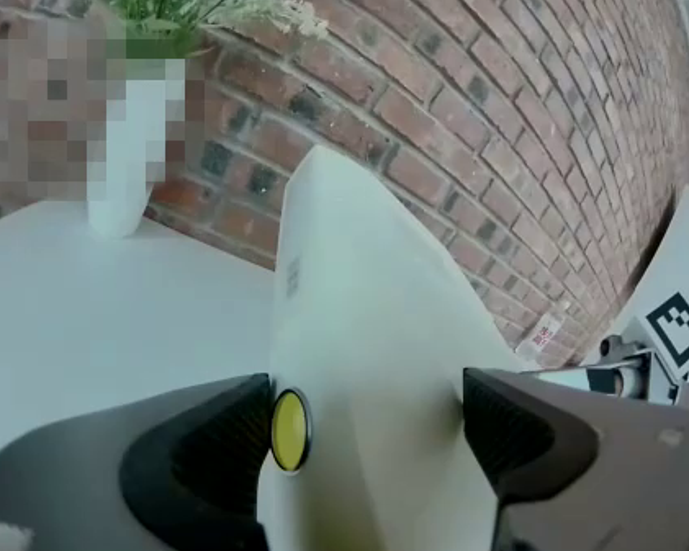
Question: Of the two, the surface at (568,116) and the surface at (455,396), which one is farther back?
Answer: That would be the surface at (568,116).

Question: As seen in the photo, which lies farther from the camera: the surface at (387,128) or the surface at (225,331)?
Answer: That would be the surface at (387,128).

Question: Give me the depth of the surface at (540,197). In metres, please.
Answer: Looks like 0.411 m.

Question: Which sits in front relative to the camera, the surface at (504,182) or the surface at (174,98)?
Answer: Looks like the surface at (174,98).

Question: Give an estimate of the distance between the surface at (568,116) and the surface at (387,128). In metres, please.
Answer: Roughly 0.417 m.

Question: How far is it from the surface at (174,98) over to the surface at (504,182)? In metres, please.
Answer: ~0.505 m

